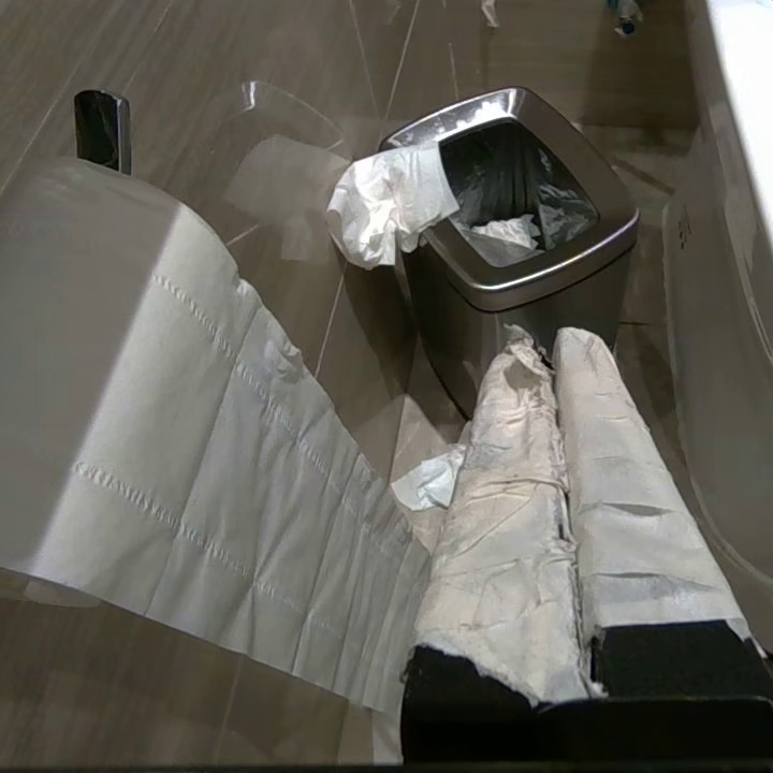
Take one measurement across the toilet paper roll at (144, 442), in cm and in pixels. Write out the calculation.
Physical span ≈ 10.7 cm
Opposite edges: (100, 599), (206, 225)
Span in the image = √((206 - 100)² + (599 - 225)²) = 389 px
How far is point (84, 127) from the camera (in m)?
0.199
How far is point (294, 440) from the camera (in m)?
0.269
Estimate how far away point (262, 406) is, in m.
0.243
